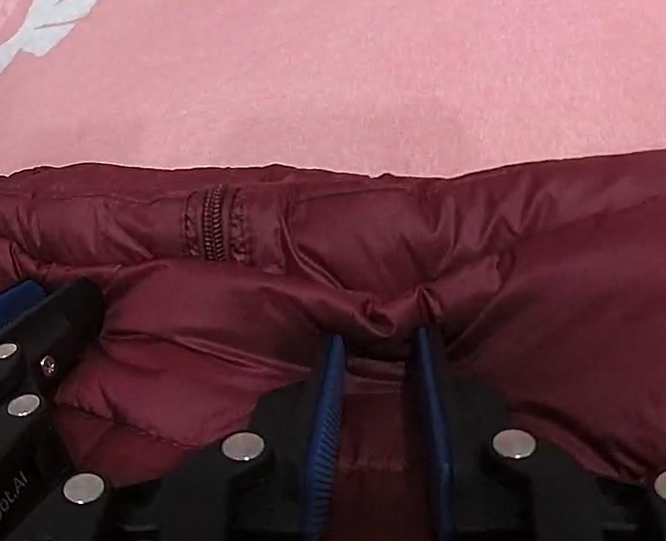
Does this frame include the pink blanket? Answer in JSON.
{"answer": true}
